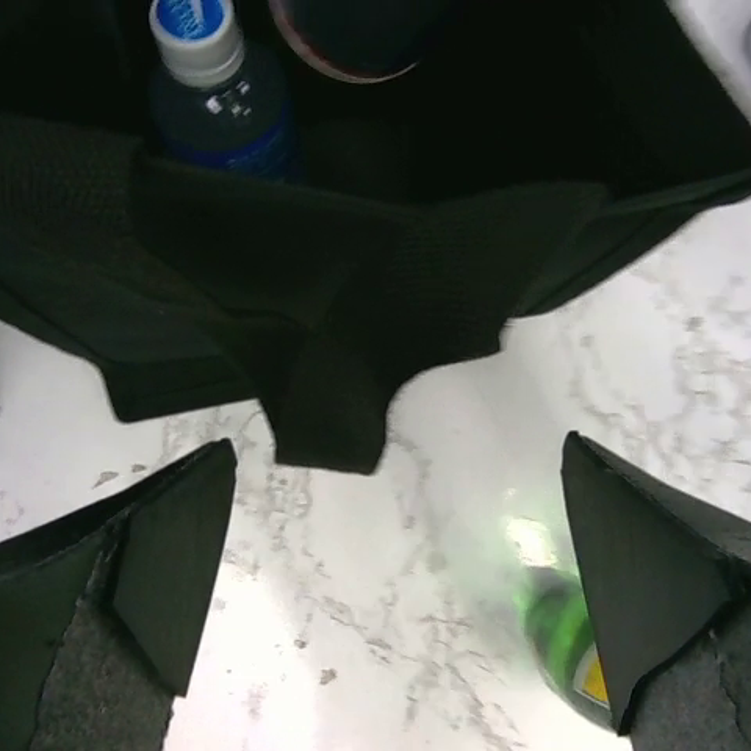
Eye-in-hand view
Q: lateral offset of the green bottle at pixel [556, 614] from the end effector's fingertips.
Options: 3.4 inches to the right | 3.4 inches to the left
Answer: 3.4 inches to the right
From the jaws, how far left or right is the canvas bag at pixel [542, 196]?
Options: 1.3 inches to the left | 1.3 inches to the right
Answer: 1.3 inches to the right
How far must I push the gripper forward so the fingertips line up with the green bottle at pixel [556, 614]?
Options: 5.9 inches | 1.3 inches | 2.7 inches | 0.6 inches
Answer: 1.3 inches
